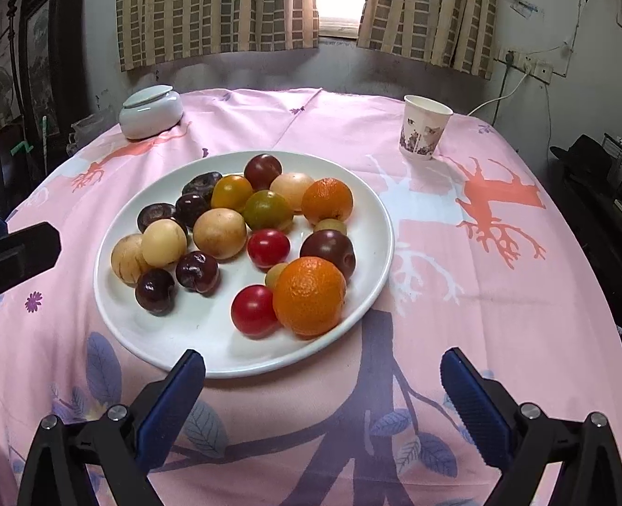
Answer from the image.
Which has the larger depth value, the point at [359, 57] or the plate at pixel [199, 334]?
the point at [359, 57]

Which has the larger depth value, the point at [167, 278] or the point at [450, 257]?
the point at [450, 257]

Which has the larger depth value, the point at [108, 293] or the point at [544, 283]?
the point at [544, 283]

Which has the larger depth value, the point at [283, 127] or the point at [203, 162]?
the point at [283, 127]

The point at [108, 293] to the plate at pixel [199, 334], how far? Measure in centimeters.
8.5 centimetres

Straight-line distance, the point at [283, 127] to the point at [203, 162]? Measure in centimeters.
19.6 centimetres

